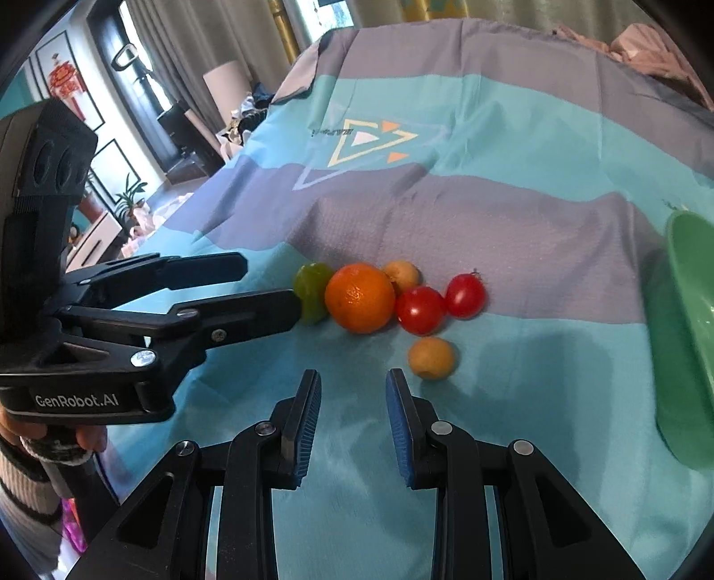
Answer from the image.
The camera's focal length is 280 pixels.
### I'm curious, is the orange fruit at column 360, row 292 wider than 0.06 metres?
no

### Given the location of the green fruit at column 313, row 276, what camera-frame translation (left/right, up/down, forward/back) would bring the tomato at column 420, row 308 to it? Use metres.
0.068 left, 0.022 up and 0.024 forward

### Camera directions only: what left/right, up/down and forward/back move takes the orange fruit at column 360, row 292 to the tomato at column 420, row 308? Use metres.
0.036 right, 0.009 down and 0.001 forward

